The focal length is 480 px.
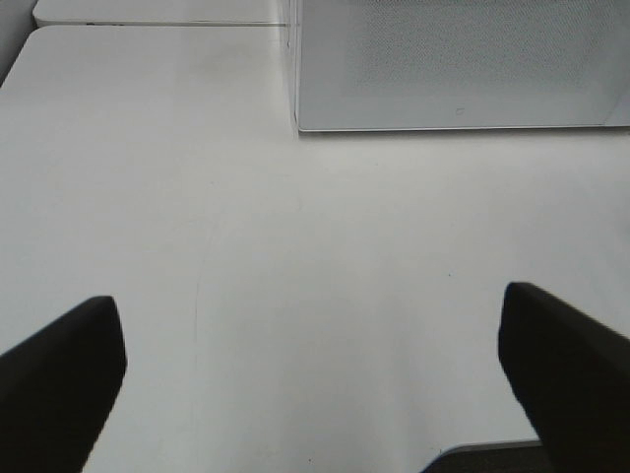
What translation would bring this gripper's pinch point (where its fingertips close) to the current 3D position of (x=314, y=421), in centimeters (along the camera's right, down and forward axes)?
(0.1, 11.3, 22.3)

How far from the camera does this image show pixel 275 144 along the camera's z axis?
1.750ft

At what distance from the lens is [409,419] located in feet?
1.141

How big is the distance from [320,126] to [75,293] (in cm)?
28.7

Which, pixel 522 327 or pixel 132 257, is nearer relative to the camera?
pixel 522 327

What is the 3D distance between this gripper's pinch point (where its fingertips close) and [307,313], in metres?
0.282

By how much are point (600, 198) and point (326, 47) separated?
31.6 cm

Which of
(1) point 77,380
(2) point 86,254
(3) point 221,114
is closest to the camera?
(1) point 77,380

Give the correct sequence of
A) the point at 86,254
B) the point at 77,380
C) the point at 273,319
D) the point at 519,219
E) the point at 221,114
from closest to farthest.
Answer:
the point at 77,380 → the point at 273,319 → the point at 86,254 → the point at 519,219 → the point at 221,114

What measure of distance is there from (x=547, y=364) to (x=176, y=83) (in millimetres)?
575

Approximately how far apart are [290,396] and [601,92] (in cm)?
45.1

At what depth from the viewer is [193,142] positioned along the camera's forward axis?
0.529m

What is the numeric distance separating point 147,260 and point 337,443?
8.62 inches

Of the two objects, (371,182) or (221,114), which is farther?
(221,114)

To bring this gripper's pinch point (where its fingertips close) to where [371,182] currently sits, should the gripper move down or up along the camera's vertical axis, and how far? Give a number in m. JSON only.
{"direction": "up", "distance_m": 0.065}

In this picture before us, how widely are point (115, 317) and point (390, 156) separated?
17.34 inches

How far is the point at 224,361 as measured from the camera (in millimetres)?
369

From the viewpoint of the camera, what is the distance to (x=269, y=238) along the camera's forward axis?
0.447 metres

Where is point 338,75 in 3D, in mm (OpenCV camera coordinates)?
(25, -138, 482)

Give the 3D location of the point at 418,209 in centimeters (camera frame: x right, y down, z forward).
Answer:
(10.4, -0.6, 47.9)

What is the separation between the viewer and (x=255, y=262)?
0.429 meters

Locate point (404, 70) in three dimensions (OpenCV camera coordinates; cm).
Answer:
(9.0, -14.3, 48.4)

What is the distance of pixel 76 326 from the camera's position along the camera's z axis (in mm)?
100

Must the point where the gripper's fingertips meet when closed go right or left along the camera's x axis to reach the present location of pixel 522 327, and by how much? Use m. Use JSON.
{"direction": "right", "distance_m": 0.047}

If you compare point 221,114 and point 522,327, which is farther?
point 221,114

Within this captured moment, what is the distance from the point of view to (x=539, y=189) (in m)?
0.504

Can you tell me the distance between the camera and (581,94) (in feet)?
1.720
